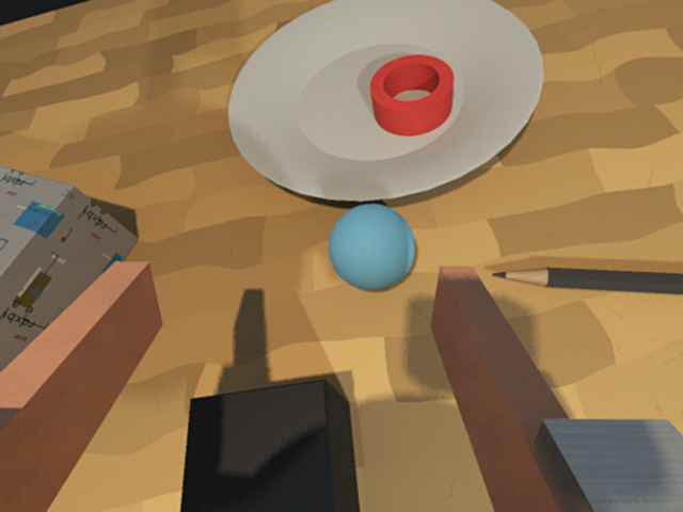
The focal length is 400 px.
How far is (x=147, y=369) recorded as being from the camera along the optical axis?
0.653 ft

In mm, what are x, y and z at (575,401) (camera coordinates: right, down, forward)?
(92, 57, 157)

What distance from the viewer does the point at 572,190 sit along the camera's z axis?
0.664ft

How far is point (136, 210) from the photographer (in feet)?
0.834

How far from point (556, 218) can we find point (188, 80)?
0.916ft

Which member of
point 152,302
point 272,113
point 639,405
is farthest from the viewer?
point 272,113

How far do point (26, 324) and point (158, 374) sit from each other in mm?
67

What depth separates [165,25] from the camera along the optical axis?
0.360 m

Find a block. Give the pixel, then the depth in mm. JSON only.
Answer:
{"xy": [270, 451], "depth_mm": 124}

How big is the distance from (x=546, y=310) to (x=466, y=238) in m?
0.049

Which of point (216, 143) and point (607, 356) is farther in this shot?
point (216, 143)

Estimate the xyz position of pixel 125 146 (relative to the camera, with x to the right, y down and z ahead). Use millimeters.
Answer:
(-155, -78, 287)

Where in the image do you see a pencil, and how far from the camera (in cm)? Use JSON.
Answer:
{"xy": [600, 280], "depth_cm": 16.9}

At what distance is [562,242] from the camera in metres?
0.190

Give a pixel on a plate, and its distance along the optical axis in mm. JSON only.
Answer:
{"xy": [330, 112], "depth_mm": 258}

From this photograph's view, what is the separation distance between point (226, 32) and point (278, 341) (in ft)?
0.909

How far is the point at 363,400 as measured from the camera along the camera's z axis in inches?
6.79

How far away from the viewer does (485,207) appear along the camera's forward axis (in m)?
0.207

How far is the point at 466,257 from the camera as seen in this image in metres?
0.196

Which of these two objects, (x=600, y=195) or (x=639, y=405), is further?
(x=600, y=195)

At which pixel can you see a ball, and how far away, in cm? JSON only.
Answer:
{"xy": [371, 246], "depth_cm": 16.5}
